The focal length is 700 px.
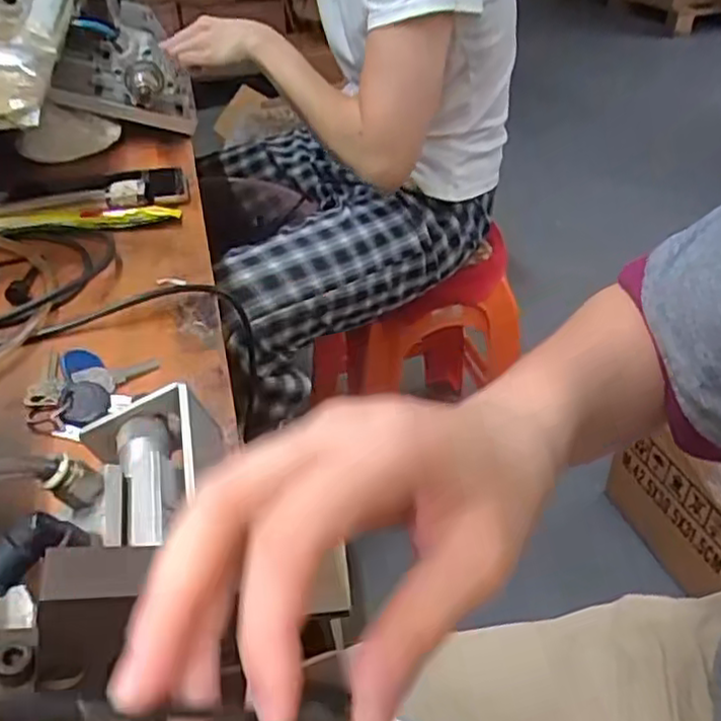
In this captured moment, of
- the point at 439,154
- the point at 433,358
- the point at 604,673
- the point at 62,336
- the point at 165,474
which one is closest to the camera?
the point at 165,474

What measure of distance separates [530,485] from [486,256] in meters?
0.860

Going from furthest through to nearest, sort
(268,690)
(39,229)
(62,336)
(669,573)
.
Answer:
(669,573) > (39,229) > (62,336) > (268,690)

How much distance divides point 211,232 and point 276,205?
12.0cm

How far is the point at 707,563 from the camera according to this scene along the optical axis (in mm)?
1071

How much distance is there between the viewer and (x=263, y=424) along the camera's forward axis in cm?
76.9

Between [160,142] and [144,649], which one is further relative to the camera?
[160,142]

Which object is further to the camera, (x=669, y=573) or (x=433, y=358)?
(x=433, y=358)

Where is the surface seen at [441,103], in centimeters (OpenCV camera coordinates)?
(9.5, -30.2, 82.3)

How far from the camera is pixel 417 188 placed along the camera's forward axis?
0.912m

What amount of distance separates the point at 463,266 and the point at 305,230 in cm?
31.2

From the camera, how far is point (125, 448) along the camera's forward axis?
12.31 inches

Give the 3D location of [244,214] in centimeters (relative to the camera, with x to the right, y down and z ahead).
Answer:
(-19.7, -24.9, 119.1)

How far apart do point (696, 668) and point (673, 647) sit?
1.7cm

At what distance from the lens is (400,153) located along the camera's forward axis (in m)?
0.817

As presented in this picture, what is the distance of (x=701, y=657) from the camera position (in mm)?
419

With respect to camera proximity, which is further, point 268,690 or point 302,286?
point 302,286

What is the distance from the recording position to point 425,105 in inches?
30.90

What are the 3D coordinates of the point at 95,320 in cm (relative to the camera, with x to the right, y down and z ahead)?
(-19.3, -2.9, 51.1)

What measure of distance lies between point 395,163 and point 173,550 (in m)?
0.713

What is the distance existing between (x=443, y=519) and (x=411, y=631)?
3.2 centimetres

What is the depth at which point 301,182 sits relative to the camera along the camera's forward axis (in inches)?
42.40

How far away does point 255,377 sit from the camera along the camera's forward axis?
2.380 feet
